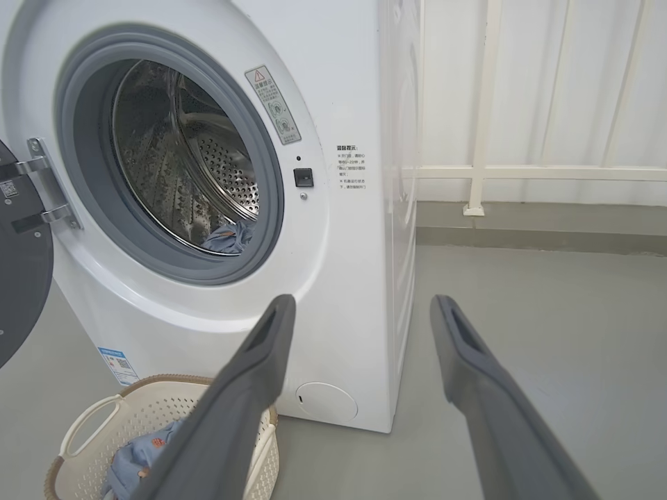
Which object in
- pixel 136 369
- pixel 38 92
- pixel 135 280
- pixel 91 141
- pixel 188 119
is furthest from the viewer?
pixel 188 119

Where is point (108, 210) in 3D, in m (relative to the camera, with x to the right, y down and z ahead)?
(-0.320, -0.056, 0.496)

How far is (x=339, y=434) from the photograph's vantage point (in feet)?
1.850

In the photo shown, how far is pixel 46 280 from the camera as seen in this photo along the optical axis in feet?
1.591

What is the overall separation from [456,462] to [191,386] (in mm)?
426

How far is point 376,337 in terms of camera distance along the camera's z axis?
43.2 centimetres

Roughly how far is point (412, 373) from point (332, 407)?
0.636ft

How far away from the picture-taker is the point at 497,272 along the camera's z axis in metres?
0.894

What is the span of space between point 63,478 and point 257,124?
1.664 ft

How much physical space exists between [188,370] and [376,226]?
0.439 metres

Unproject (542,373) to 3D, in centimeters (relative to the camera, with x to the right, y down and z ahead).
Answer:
(39.0, 23.1, 61.4)

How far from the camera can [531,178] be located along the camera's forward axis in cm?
97.5

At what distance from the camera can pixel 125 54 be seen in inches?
13.96

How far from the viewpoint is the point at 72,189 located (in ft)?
1.582

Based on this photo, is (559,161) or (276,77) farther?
(559,161)

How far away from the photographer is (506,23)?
83.5 centimetres

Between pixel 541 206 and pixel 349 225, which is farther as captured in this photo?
pixel 541 206

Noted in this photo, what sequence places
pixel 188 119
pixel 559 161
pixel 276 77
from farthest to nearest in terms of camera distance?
pixel 559 161 → pixel 188 119 → pixel 276 77

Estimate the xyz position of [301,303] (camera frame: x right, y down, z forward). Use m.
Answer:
(-0.040, 0.069, 0.438)

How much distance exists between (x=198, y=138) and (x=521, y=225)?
2.962ft

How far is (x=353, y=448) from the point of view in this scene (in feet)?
1.773

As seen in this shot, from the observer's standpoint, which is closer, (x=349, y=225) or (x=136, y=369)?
(x=349, y=225)

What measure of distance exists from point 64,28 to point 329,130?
0.312 m
